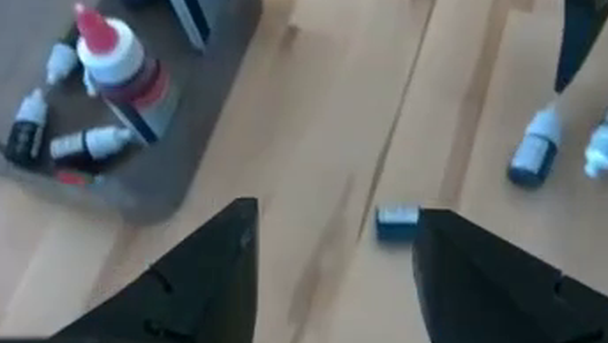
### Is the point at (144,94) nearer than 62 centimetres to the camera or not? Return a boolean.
true

